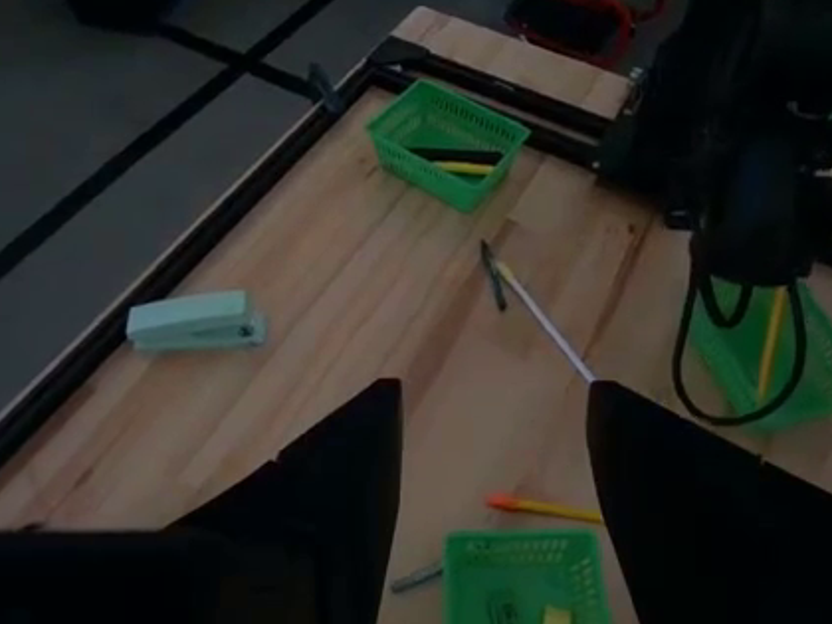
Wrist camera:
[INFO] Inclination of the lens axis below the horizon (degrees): 57
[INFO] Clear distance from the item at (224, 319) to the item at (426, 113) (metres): 0.22
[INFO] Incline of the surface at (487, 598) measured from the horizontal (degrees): 1
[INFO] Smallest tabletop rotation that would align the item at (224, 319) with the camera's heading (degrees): 86
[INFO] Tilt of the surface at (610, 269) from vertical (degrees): 90
